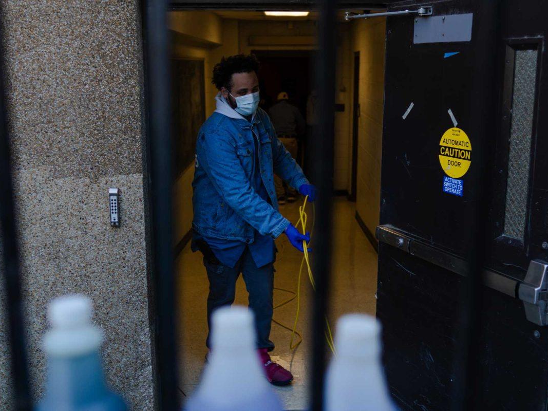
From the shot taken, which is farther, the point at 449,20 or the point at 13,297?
the point at 449,20

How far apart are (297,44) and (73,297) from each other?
8.26m

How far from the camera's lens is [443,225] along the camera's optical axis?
2463 mm

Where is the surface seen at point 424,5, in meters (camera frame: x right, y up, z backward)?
(0.61, 0.81, -2.43)

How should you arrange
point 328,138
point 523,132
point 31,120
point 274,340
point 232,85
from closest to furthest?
point 328,138, point 523,132, point 31,120, point 232,85, point 274,340

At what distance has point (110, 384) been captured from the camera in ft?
9.17

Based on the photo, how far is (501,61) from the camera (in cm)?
213

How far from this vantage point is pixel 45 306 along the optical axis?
8.83 feet

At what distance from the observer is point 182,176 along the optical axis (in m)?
6.36

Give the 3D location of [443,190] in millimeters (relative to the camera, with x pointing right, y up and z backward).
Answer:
(694, 62, -2438)

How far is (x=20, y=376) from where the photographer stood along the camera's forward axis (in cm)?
105

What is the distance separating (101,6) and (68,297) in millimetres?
1264

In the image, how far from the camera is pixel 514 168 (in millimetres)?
2112

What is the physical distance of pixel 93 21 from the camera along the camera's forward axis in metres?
2.48

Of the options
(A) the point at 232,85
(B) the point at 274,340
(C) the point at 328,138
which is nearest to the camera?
(C) the point at 328,138

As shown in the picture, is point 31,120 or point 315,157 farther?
point 31,120

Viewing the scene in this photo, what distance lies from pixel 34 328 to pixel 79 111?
3.29ft

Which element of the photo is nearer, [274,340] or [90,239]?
[90,239]

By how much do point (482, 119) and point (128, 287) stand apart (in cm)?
208

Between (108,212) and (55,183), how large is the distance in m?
0.26

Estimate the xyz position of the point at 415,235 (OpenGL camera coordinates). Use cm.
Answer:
(63, -13, -266)

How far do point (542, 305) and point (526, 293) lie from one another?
6cm

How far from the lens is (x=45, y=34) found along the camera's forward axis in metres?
2.48
